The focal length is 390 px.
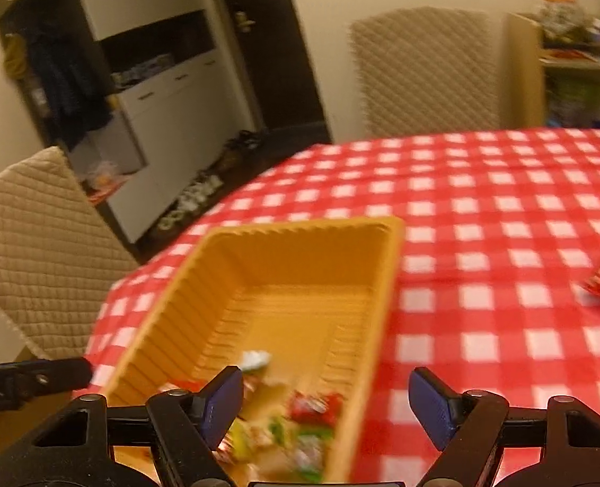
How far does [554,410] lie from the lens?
0.236 feet

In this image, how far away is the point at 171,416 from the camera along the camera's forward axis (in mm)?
79

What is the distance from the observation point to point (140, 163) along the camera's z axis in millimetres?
2225

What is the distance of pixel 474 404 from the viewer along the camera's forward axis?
8.4cm

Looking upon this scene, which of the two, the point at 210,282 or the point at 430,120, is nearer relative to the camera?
the point at 210,282

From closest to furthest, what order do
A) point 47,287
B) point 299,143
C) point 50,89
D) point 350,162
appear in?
point 350,162
point 47,287
point 50,89
point 299,143

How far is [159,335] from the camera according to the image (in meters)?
0.34

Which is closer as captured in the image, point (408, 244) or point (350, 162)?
point (408, 244)

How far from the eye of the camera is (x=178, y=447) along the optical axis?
0.07 meters

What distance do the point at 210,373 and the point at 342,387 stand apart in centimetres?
12.9

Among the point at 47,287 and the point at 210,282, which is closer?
the point at 210,282

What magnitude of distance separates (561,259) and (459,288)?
0.12 meters

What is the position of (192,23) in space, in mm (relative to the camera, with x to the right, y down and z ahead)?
(-856, -1736, 2691)

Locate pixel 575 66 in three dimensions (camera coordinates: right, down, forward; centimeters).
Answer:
(70.4, -48.6, 77.8)

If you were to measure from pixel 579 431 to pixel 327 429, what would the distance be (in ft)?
0.73

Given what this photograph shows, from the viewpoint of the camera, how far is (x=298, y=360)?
13.17 inches

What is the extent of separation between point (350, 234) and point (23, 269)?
2.578ft

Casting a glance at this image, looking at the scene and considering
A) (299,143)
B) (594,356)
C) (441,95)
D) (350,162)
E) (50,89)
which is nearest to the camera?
(594,356)

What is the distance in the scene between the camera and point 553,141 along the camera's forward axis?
0.54 meters

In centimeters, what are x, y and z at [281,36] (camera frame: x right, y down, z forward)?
(-16.7, -166.7, 288.2)

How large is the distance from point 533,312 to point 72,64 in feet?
7.86

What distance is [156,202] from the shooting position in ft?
7.72

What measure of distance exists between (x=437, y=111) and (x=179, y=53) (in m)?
2.26
